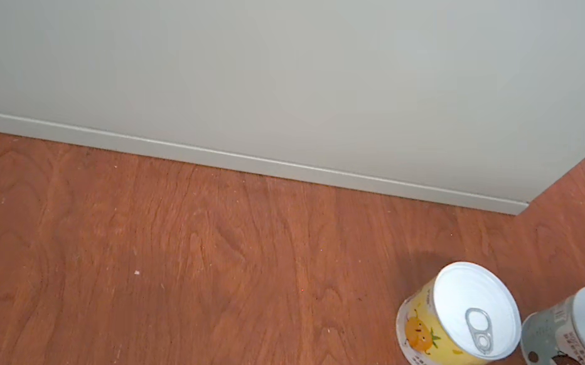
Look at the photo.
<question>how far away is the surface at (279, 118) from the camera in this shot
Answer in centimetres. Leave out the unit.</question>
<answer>36.7</answer>
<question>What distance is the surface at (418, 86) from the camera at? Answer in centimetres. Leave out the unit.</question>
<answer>34.3</answer>
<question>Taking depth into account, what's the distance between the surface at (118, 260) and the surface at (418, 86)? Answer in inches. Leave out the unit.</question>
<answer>10.6</answer>
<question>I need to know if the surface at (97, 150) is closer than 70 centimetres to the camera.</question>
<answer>yes</answer>
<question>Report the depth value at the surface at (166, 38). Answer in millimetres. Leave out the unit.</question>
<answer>306</answer>
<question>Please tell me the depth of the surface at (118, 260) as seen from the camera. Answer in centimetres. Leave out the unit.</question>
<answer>33.1</answer>
